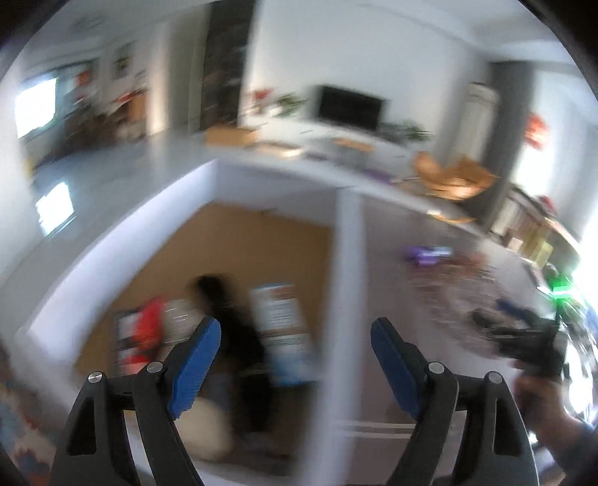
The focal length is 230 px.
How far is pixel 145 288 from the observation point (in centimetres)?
29.3

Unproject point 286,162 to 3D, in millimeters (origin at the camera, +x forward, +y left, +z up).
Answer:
(2332, 70, 1020)

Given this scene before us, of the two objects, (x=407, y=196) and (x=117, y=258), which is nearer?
(x=117, y=258)

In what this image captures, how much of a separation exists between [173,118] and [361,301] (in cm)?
430.0

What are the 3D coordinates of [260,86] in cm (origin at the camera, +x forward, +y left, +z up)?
(245.9, 43.6, 231.7)

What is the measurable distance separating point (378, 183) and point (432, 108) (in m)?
1.527

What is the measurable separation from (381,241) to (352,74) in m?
2.892

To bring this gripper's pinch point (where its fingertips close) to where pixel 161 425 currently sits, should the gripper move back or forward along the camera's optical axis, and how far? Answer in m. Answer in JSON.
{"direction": "back", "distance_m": 0.086}

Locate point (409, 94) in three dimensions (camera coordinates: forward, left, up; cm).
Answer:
(212.9, -151.4, 211.8)

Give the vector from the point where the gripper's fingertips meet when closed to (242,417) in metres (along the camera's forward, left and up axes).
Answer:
(0.060, 0.051, -0.127)

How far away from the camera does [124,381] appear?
0.061 meters

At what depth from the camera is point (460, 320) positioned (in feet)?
1.064

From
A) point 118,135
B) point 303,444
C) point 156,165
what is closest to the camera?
point 303,444

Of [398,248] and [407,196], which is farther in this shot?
[407,196]

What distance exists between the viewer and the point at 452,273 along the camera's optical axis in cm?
42.5

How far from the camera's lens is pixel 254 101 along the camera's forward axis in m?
2.599

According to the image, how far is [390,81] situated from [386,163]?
1.156m

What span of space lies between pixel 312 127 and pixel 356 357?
111.01 inches

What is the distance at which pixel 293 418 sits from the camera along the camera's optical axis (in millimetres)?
199

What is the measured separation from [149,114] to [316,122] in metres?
2.926

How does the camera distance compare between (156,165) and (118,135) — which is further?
(118,135)

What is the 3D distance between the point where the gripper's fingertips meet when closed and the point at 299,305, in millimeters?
187

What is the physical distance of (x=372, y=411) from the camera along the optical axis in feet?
0.696

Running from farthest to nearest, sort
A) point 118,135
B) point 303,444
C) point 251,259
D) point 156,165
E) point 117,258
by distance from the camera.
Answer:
point 118,135 → point 156,165 → point 251,259 → point 117,258 → point 303,444

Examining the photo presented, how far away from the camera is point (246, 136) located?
2382 mm

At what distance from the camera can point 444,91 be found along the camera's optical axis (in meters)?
1.946

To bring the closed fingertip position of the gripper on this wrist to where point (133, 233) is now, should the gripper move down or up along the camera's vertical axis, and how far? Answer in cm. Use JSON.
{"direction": "up", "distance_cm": 7.2}
